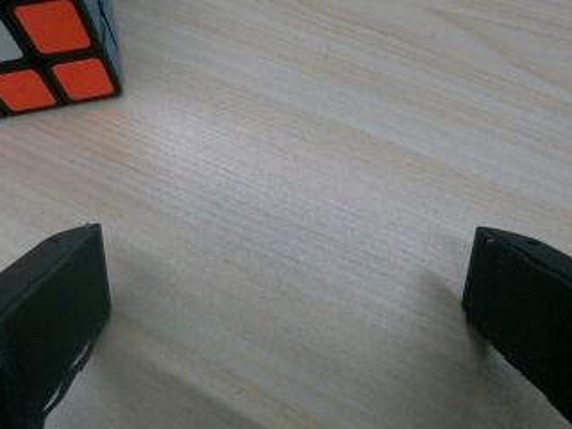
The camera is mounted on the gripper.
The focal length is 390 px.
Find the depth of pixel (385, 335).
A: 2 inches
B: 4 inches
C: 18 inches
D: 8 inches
B

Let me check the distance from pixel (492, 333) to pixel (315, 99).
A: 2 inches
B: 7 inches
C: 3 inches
C

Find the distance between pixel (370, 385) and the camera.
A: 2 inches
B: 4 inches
B

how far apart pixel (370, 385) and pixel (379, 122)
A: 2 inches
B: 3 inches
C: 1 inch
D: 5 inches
B

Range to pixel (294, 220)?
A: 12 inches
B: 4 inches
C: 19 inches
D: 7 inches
B

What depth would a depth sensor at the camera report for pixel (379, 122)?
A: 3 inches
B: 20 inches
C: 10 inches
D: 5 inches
D

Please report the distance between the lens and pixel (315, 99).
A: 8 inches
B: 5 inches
B

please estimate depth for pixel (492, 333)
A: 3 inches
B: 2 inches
A

